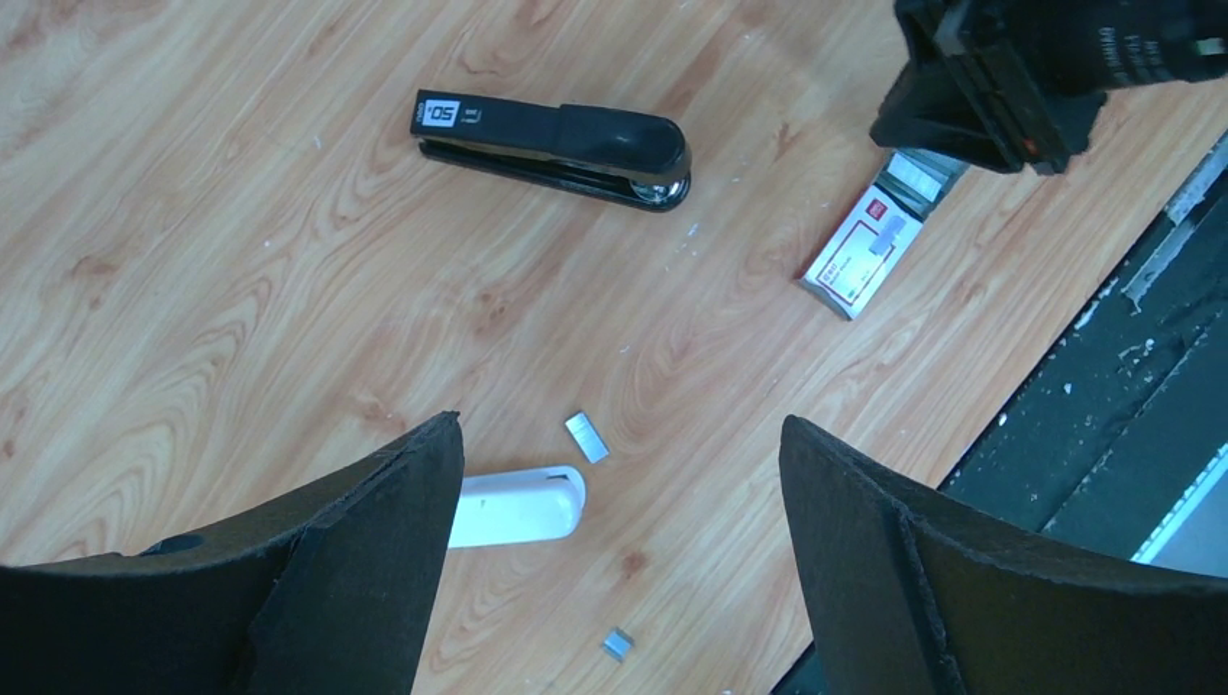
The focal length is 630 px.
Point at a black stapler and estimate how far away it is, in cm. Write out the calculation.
Pixel: (603, 152)
Edges: (414, 115), (688, 170)
Size in the image = √((688 − 414)² + (170 − 115)²) = 279 px
True size ≈ 14.4 cm
Distance = focal length × true size / size in the image = 630 × 14.4 / 279 = 32.5 cm
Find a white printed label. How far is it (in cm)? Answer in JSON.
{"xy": [440, 109], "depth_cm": 31.8}
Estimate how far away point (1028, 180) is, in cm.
36.9
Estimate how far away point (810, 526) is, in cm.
12.3
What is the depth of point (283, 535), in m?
0.075
